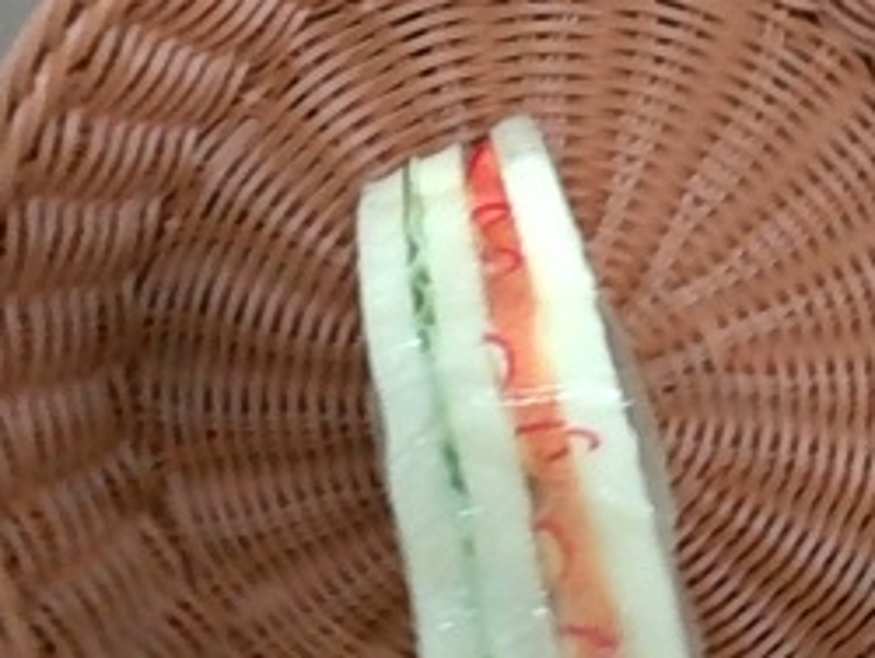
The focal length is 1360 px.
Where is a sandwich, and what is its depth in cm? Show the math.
Location: (526, 488)
Edge pixels: (396, 511), (654, 462)
Span in the image = sqrt((654 - 396)^2 + (511 - 462)^2) = 263 px
Physical span: about 5.2 cm
Distance = focal length * physical span / span in the image = 1360 * 5.2 / 263 = 26.9 cm
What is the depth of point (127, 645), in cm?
34.1
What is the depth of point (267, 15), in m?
0.321
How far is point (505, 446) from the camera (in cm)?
26.9
